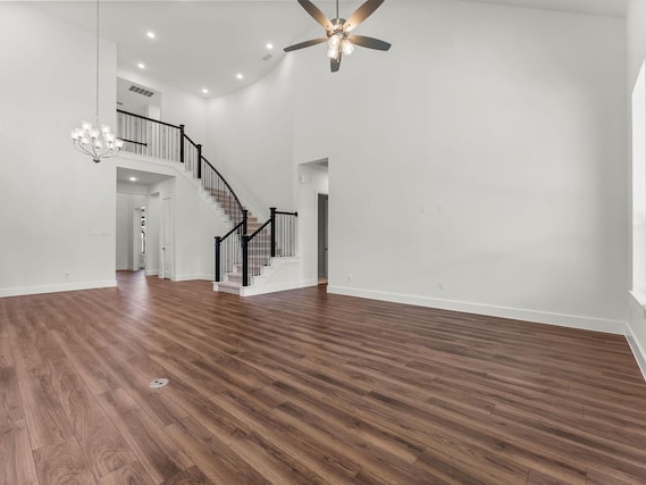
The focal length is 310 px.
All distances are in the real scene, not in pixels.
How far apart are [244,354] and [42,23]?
331 inches

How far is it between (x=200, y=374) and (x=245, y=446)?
43.1 inches

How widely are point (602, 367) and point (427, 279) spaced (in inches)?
102

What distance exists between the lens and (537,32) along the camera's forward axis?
164 inches

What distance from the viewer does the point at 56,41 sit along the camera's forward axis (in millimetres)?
6704

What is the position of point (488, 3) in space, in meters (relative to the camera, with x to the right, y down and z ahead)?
(2.42, -3.49, 4.55)

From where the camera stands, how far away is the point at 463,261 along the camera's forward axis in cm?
483

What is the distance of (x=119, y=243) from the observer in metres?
12.2

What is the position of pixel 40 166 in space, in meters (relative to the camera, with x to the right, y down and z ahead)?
(-5.84, -1.57, 6.43)

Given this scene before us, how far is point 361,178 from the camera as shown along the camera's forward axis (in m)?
6.07

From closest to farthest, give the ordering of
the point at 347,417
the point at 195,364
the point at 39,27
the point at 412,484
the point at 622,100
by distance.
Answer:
1. the point at 412,484
2. the point at 347,417
3. the point at 195,364
4. the point at 622,100
5. the point at 39,27

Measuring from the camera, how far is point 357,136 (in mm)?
6140

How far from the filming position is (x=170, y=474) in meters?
1.47

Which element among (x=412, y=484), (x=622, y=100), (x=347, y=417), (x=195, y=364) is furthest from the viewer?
(x=622, y=100)

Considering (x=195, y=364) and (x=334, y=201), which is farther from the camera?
(x=334, y=201)

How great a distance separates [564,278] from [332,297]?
3.65m

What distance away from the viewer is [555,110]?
4062 mm

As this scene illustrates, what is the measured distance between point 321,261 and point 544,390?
689 centimetres

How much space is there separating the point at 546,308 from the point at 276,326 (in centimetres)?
361

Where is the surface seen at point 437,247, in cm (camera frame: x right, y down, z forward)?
(188, 7, 509)

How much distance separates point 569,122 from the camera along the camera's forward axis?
3.98m

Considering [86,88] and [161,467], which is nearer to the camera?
[161,467]

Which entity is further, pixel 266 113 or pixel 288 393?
pixel 266 113
